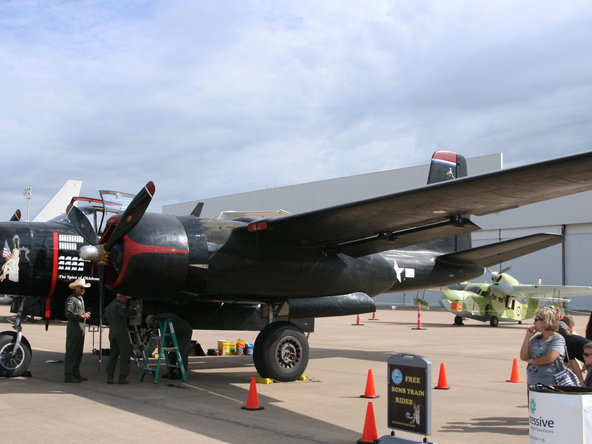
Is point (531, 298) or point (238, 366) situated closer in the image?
point (238, 366)

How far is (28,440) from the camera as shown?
636cm

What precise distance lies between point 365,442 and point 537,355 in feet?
6.75

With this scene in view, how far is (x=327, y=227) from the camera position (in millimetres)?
9947

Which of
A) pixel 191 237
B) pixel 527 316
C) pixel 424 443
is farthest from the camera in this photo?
pixel 527 316

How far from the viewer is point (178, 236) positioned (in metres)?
9.86

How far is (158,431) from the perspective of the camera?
6.87 metres

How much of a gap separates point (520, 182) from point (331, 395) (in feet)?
14.8

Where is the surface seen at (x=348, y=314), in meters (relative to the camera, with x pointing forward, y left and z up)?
(12.56, -1.11, -1.95)

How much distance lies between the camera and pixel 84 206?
1177cm

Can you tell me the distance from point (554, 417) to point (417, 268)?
8.80 meters

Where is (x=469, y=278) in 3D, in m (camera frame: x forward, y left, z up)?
(14.68, -4.26, -1.39)

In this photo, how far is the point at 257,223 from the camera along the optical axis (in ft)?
33.3

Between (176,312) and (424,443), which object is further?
(176,312)

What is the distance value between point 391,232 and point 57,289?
618 cm

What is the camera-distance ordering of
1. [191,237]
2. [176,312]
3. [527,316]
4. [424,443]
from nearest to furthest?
[424,443] → [191,237] → [176,312] → [527,316]

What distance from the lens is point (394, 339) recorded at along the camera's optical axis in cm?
2146

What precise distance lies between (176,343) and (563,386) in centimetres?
704

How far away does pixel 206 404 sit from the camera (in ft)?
28.3

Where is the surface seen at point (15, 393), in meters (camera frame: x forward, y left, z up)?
(9.25, 4.40, -2.69)

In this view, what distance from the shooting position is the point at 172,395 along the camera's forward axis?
9330 mm

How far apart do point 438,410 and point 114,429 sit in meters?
4.48

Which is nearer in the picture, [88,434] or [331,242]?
[88,434]
